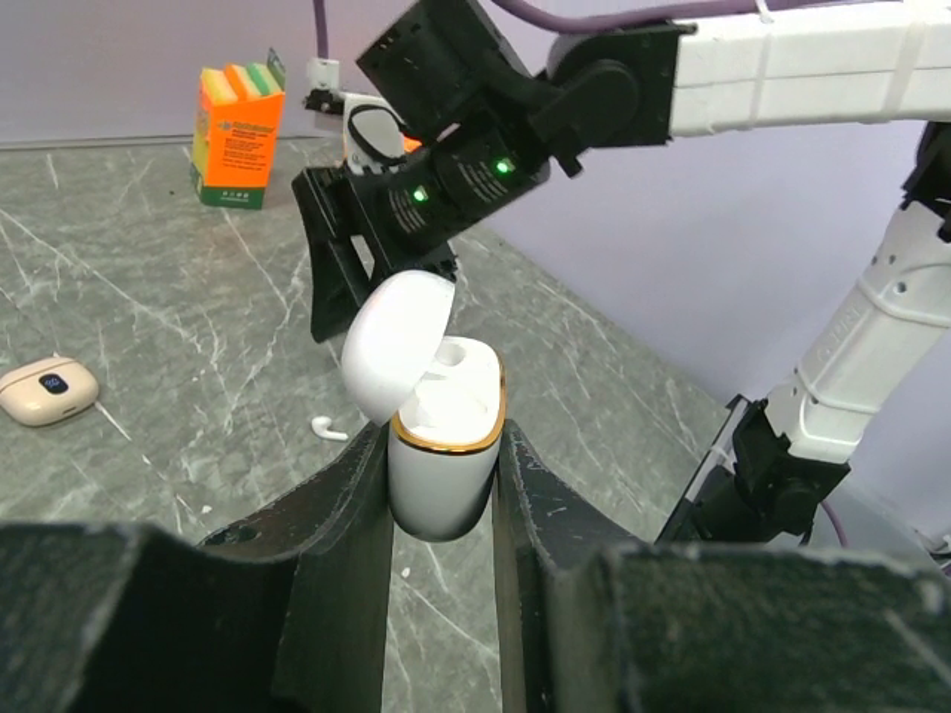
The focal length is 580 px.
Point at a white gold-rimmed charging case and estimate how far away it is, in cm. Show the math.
Location: (413, 378)
Edges: (389, 279), (477, 521)
Size in the image = √((477 - 389)² + (521 - 279)²) = 258 px
True size ≈ 5.3 cm
Depth = focal length · true size / size in the image = 580 · 5.3 / 258 = 11.9 cm
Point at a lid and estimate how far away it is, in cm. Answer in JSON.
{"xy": [397, 330], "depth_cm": 11.2}
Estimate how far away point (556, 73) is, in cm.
29.7
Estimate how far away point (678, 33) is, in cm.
28.2
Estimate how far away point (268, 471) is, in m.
0.429
